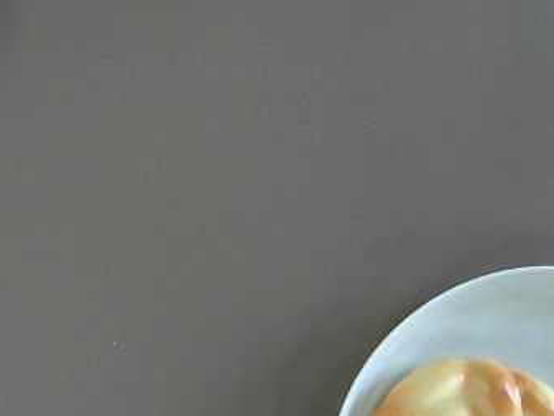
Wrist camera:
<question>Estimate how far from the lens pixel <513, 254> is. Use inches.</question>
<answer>14.5in</answer>
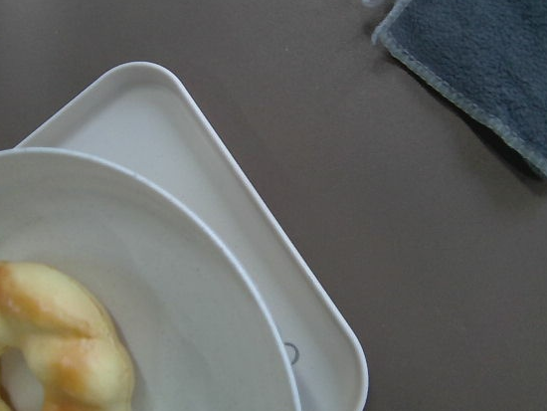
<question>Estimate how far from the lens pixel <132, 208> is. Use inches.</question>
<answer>7.3in</answer>
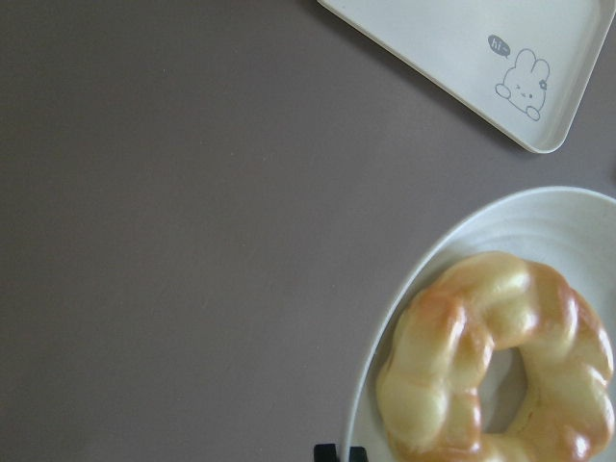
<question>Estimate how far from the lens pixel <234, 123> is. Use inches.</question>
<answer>14.4in</answer>
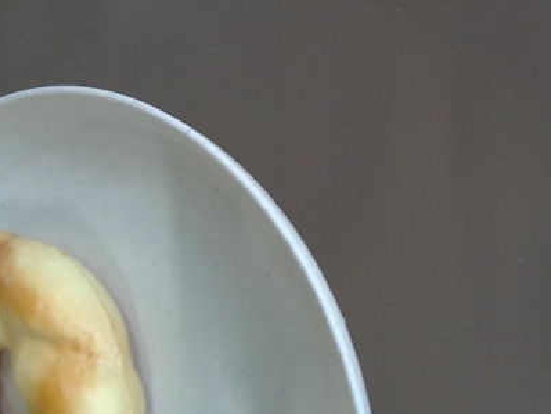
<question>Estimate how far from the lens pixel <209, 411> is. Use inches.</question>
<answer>9.0in</answer>
